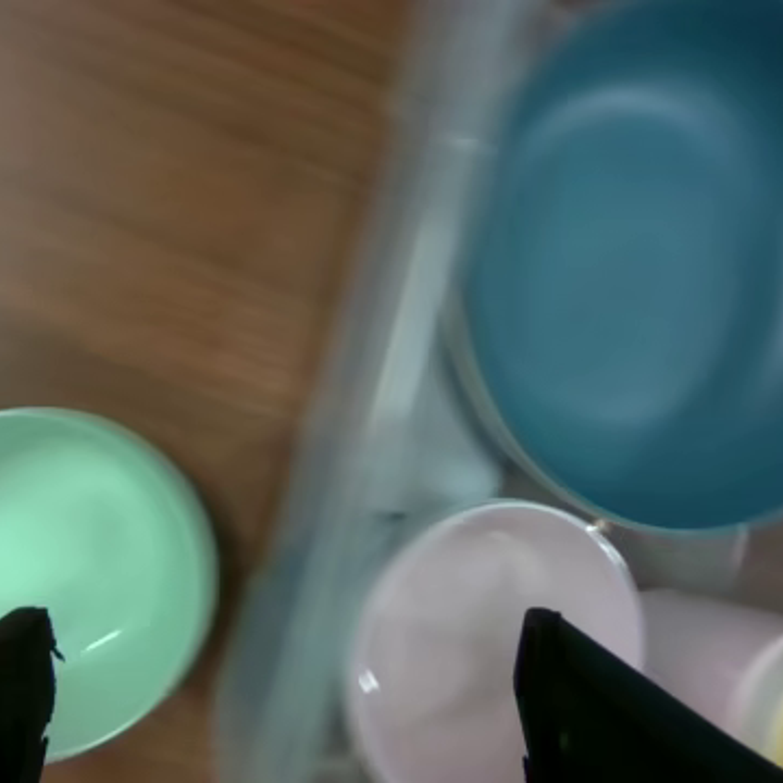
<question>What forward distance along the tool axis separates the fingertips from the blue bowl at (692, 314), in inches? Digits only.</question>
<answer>8.7</answer>
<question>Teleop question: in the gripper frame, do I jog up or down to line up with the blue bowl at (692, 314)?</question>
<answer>down</answer>
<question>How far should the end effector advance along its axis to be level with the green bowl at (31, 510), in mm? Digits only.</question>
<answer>155</answer>
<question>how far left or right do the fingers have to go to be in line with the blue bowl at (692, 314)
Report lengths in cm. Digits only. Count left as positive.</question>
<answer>-17.6</answer>
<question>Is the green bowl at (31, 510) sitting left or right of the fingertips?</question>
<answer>left</answer>
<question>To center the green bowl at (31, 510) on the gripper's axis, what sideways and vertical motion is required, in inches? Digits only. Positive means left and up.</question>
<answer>[4.0, -3.5]</answer>
